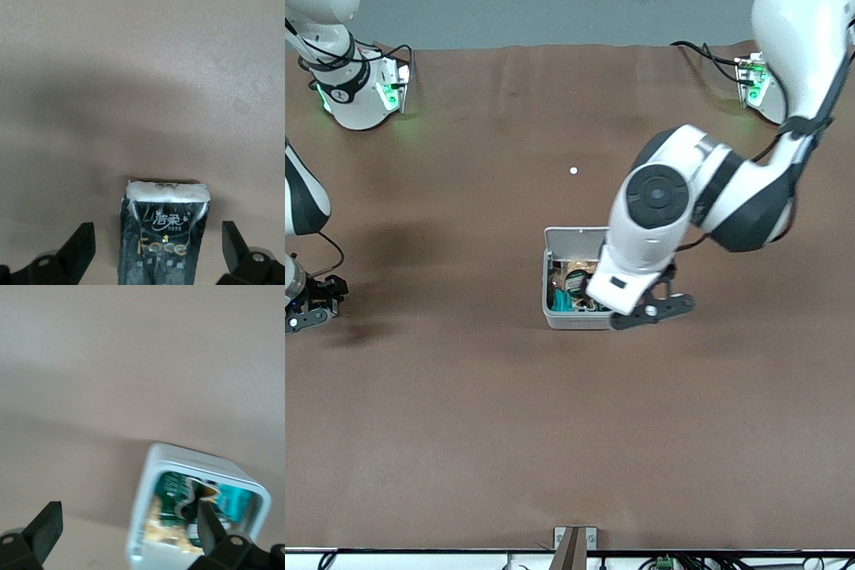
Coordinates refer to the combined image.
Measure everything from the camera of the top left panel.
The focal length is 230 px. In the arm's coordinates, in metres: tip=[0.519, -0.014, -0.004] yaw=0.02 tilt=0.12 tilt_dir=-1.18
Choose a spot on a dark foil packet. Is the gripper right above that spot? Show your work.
Dark foil packet: pixel (163, 237)
Spot straight below the gripper: (158, 227)
Offset right in the picture ≈ 0.003 m
Offset up in the picture ≈ 0.009 m, ignoring height (the point only appears below the landing spot because of the viewpoint)
Picture right, in the arm's axes = (cos(yaw), sin(yaw)) = (cos(0.02), sin(0.02)) = (1.000, 0.020)
Picture up, in the arm's axes = (-sin(yaw), cos(yaw)) = (-0.020, 1.000)
Move = offset right · picture right + offset up · picture up = 0.003 · (1.000, 0.020) + 0.009 · (-0.020, 1.000) = (0.003, 0.009) m
Target = tip + move = (0.519, -0.014) + (0.003, 0.009) = (0.522, -0.005) m
Distance to move = √(0.003² + 0.009²) = 0.009 m
Lined up (within 0.02 m)? 0.009 < 0.02, so yes
